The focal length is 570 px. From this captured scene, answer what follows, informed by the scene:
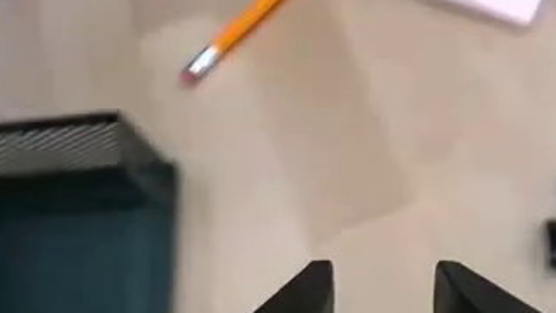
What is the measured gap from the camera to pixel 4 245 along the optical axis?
24.8cm

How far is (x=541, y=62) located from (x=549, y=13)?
2.7 centimetres

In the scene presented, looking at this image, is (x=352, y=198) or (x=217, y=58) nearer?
(x=352, y=198)

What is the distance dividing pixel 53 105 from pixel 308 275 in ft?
0.718

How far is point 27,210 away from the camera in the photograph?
253 millimetres

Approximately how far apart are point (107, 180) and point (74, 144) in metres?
0.030

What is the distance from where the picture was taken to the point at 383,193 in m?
0.229

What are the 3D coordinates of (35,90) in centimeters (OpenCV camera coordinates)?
(-11.6, -3.2, 28.4)

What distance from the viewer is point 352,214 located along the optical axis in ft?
0.746

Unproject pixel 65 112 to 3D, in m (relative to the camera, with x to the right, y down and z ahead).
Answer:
(-0.099, -0.020, 0.275)

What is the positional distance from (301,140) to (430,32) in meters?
0.078

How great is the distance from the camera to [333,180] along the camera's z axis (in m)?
0.235

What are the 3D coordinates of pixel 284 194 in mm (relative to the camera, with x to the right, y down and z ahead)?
(3, 16, 236)

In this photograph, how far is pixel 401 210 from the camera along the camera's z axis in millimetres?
224

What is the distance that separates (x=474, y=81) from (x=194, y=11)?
5.47 inches

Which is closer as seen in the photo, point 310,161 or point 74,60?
point 310,161

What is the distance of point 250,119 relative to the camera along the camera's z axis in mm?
255

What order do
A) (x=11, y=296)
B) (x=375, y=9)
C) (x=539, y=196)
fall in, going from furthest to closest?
(x=375, y=9)
(x=11, y=296)
(x=539, y=196)

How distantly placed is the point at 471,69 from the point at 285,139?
3.42 inches

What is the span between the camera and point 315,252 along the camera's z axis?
223mm

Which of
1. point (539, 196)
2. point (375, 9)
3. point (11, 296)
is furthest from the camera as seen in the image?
point (375, 9)

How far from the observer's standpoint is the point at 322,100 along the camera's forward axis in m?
0.252

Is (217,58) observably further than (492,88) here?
Yes
